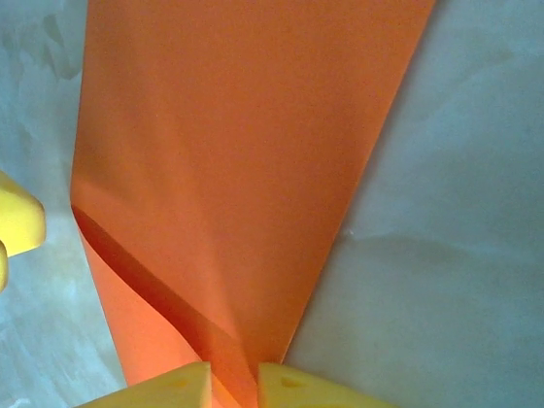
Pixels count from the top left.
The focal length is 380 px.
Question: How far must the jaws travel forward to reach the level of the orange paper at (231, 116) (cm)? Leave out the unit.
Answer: 2.1

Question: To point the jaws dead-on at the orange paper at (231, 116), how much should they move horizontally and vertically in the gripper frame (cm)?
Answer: 0.1 to the left and 5.9 up

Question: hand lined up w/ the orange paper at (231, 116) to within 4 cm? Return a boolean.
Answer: false

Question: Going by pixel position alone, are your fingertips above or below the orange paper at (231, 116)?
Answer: below

